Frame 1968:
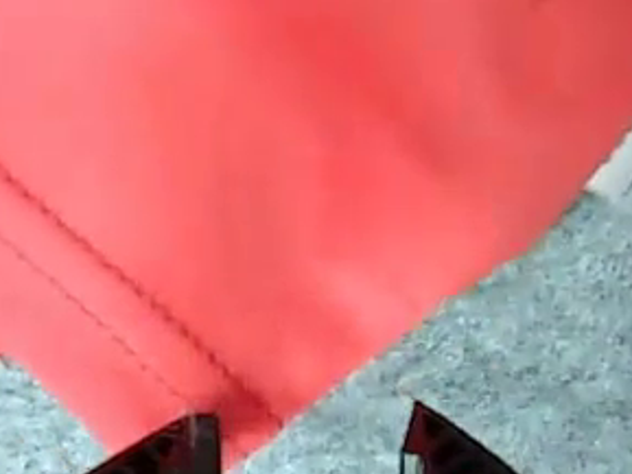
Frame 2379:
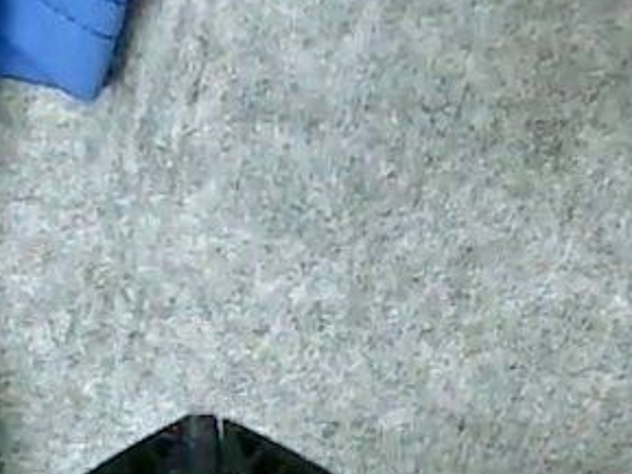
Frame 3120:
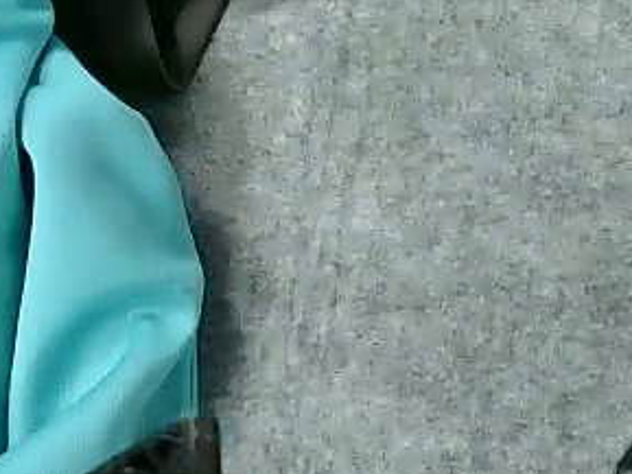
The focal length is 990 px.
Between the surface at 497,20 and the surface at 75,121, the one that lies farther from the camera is the surface at 497,20.
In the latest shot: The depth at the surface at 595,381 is 0.25 meters.
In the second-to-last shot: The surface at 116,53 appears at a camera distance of 0.19 meters.
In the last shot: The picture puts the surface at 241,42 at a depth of 0.28 meters.
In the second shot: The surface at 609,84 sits 0.19 meters from the camera.
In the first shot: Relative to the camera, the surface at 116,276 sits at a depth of 0.14 meters.
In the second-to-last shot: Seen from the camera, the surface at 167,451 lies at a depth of 0.12 meters.
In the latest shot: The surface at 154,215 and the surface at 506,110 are 0.10 meters apart.
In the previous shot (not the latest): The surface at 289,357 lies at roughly 0.21 meters from the camera.
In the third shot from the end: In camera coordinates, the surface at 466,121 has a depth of 0.13 meters.
